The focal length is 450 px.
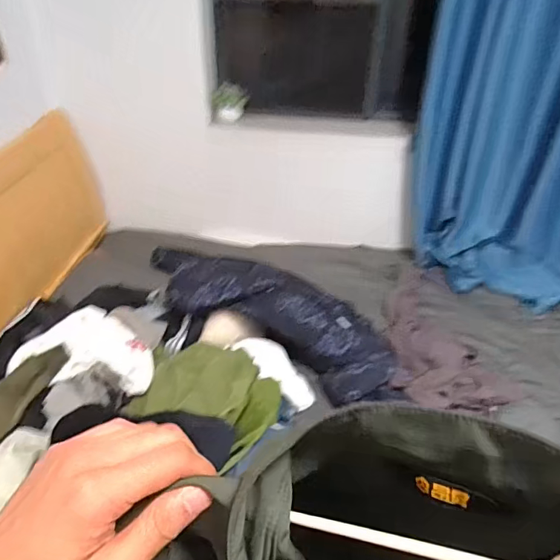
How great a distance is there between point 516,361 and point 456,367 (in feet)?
1.045

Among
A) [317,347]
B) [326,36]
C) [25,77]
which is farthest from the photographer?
[326,36]

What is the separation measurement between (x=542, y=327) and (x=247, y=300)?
1123 millimetres

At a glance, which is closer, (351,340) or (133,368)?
(133,368)

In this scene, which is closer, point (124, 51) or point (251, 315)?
point (251, 315)

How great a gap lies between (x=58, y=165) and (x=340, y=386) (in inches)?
47.53

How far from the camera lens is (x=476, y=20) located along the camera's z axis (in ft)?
4.513

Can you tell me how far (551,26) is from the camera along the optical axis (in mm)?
1373

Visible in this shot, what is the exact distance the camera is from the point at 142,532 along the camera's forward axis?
0.751ft

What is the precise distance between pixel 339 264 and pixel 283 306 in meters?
0.762

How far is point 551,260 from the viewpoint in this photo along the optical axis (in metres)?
1.823

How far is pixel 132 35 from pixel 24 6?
446 mm

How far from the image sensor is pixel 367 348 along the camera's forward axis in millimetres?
1346

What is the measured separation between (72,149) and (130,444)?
1633mm

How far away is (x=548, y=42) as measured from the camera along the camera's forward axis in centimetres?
139.6

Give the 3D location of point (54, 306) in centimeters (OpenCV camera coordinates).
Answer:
(-72.7, 8.5, 146.0)

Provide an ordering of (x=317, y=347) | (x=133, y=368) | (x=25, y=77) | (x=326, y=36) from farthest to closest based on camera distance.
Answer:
1. (x=326, y=36)
2. (x=25, y=77)
3. (x=317, y=347)
4. (x=133, y=368)

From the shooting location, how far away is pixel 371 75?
1798 millimetres

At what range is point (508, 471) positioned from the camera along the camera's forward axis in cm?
20.3

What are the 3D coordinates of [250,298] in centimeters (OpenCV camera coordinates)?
(-8.9, 5.5, 134.9)

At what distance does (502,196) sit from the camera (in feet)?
5.421

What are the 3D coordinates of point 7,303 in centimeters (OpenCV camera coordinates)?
(-83.2, 7.3, 138.4)

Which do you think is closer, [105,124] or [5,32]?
[5,32]
